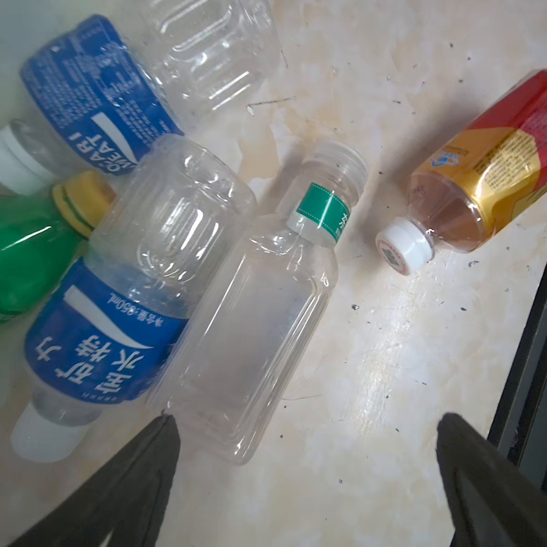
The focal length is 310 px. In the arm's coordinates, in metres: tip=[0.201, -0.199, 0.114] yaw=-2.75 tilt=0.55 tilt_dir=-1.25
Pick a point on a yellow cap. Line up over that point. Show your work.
Yellow cap: pixel (85, 194)
Going straight down, the gripper lands at: (296, 378)
Gap right in the picture ~ -0.106 m
Gap up in the picture ~ 0.087 m
Picture right, in the arm's axes = (cos(yaw), sin(yaw)) = (cos(-2.75), sin(-2.75)) = (-0.924, -0.382)
Picture up, in the arm's axes = (-sin(yaw), cos(yaw)) = (0.382, -0.924)
Move = gap right * picture right + gap up * picture up = -0.106 * (-0.924, -0.382) + 0.087 * (0.382, -0.924) = (0.131, -0.040) m
New position = tip + move = (0.201, -0.199) + (0.131, -0.040) = (0.332, -0.239) m
Distance to move = sqrt(0.131**2 + (-0.040)**2) = 0.137 m
Already lined up (within 0.02 m)? 0.137 >= 0.02, so no
